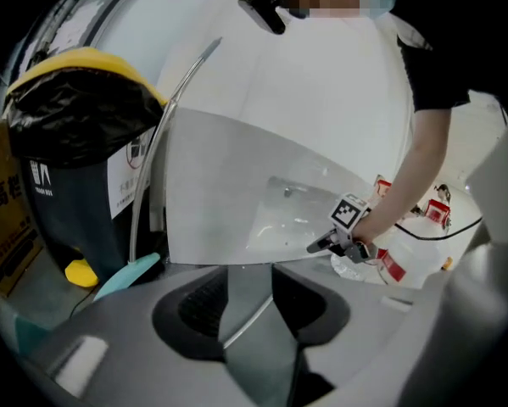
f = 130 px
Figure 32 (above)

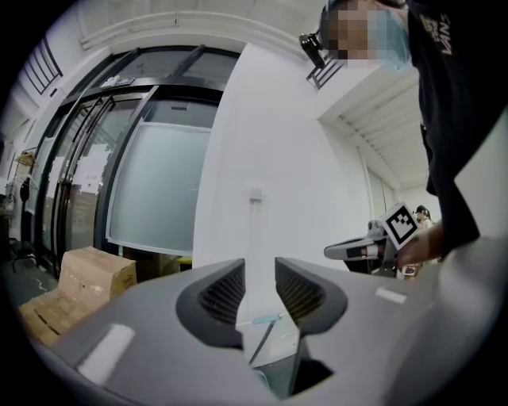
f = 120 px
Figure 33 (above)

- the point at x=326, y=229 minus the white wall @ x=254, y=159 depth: 0.18 m
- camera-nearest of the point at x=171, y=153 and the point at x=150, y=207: the point at x=150, y=207
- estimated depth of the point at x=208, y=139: 1.11 m
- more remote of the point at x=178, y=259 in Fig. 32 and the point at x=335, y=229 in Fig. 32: the point at x=178, y=259 in Fig. 32
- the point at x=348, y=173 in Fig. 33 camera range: 1.39 m
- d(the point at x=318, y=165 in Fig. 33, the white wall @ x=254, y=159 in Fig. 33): 0.71 m
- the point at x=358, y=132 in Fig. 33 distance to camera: 1.63 m
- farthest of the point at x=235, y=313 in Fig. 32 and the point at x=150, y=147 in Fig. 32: the point at x=235, y=313 in Fig. 32
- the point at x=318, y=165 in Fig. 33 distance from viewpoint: 1.12 m
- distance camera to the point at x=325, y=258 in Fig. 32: 0.66 m
